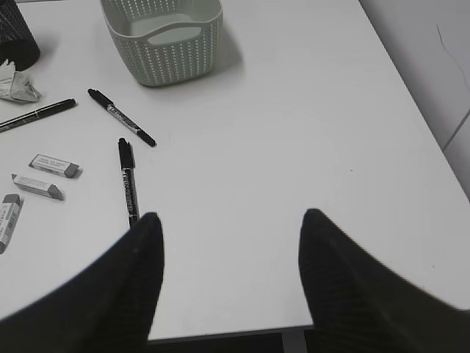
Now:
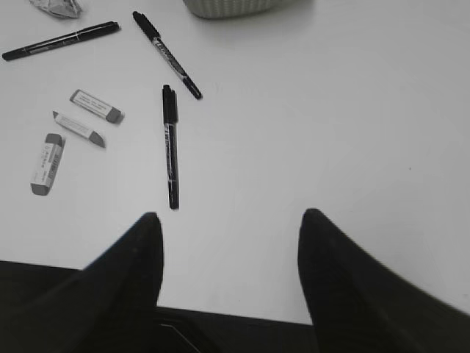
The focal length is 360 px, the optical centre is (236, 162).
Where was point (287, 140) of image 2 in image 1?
[238, 167]
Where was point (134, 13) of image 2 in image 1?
[89, 90]
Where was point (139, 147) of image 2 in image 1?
[98, 194]
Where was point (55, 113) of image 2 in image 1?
[14, 175]
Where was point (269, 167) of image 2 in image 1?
[225, 191]
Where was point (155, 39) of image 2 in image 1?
[109, 106]
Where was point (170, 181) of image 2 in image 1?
[131, 216]
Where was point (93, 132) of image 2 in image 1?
[52, 185]
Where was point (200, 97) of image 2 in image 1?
[154, 144]
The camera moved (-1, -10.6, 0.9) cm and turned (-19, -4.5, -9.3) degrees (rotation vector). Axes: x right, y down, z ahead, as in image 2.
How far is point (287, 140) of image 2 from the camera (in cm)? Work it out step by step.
In image 1: (238, 167)
Lens distortion: small
Corrected for the turn = (238, 167) rotated by (19, 4.5, 9.3) degrees = (277, 47)
Parallax in y = 47 - 140 = -93 px
Pixels from centre = 47 - 162 = -115 px
Depth = (focal length * move down - pixels from centre * move ahead) / parallax = (360 * (-10.6) - (-115) * 0.9) / (-93) = (-3816 - (-103.5)) / (-93) = -3712.5 / (-93) = 39.9 cm
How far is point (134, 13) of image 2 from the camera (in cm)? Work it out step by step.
In image 1: (89, 90)
Lens distortion: small
Corrected for the turn = (89, 90) rotated by (19, 4.5, 9.3) degrees = (128, -68)
Parallax in y = -68 - 13 = -81 px
Pixels from centre = -68 - 162 = -230 px
Depth = (focal length * move down - pixels from centre * move ahead) / parallax = (360 * (-10.6) - (-230) * 0.9) / (-81) = (-3816 - (-207)) / (-81) = -3609 / (-81) = 44.6 cm
